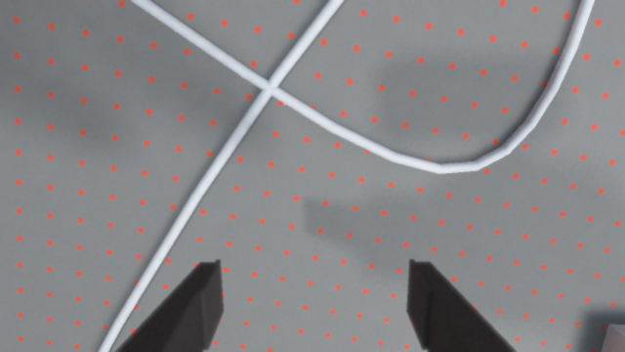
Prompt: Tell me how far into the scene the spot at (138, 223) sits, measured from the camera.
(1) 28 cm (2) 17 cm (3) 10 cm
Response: (2) 17 cm

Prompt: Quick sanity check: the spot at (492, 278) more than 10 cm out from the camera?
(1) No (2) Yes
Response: (2) Yes

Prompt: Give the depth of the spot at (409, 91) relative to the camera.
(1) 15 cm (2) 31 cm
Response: (1) 15 cm

